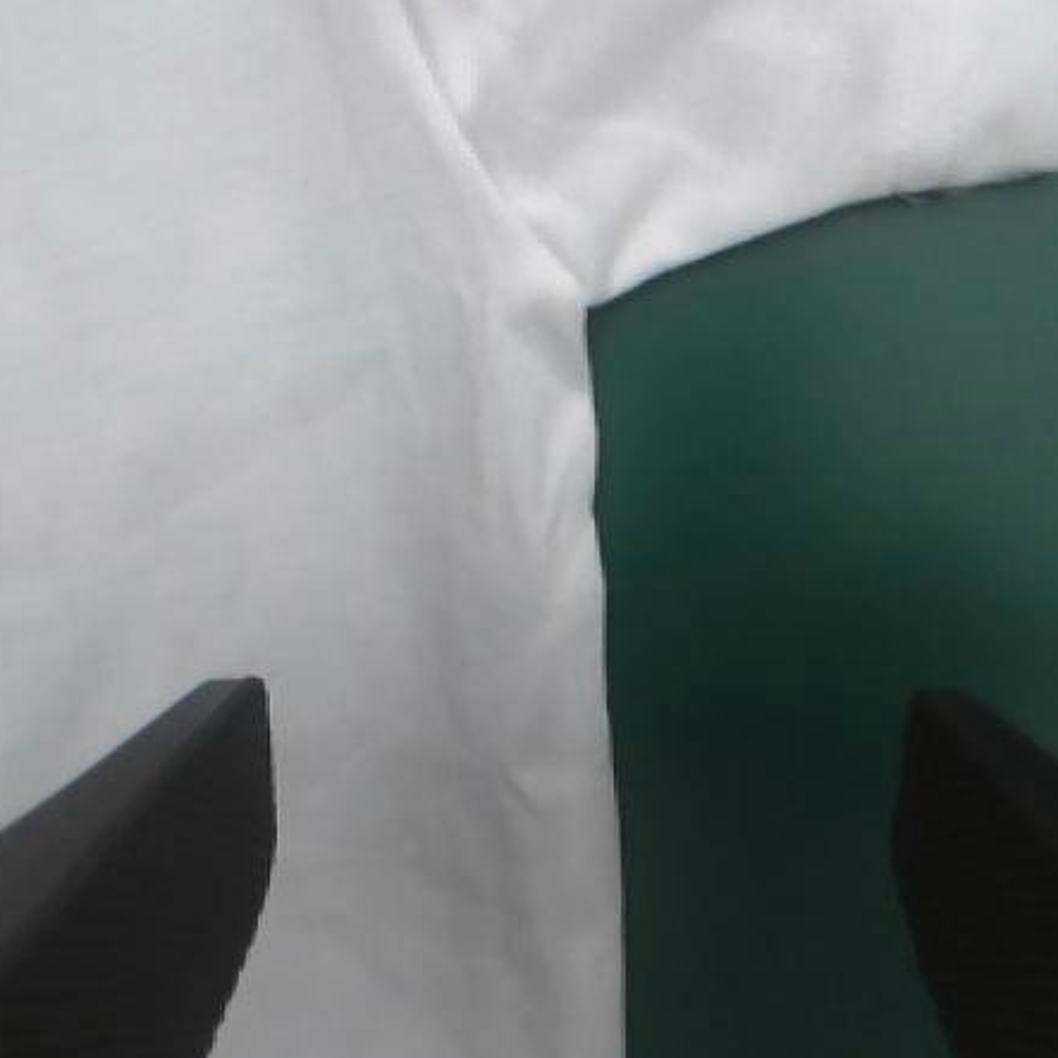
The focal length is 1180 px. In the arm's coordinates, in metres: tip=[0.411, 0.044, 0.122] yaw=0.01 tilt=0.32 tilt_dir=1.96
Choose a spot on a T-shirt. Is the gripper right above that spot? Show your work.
T-shirt: at (218, 244)
Going straight down, the gripper lands at: (615, 680)
Gap right in the image ≈ -0.054 m
Gap up in the image ≈ 0.058 m
Image right, in the arm's axes = (cos(yaw), sin(yaw)) = (cos(0.01), sin(0.01)) = (1.000, 0.010)
Image up, in the arm's axes = (-sin(yaw), cos(yaw)) = (-0.010, 1.000)
Move = gap right × image right + gap up × image up = -0.054 × (1.000, 0.010) + 0.058 × (-0.010, 1.000) = (-0.055, 0.057) m
Goal = tip + move = (0.411, 0.044) + (-0.055, 0.057) = (0.356, 0.101) m
Distance to move = √((-0.055)² + 0.057²) = 0.079 m
Lined up (within 0.02 m)? 0.079 ≥ 0.02, so no
